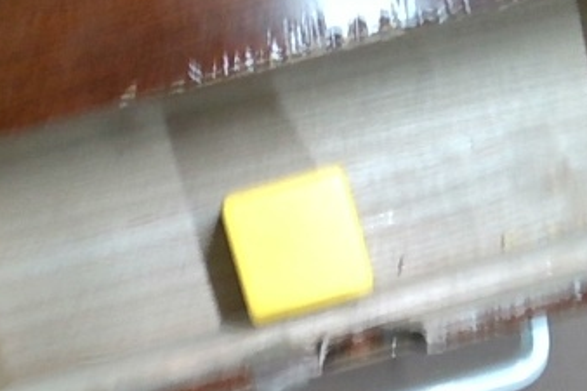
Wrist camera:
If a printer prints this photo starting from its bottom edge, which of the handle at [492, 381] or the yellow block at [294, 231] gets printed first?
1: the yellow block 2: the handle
2
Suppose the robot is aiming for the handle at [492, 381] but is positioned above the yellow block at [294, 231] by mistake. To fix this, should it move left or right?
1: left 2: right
2
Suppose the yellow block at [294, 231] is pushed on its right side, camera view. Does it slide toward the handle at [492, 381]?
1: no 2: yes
1
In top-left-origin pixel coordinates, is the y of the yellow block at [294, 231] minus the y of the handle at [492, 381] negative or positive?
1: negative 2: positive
1
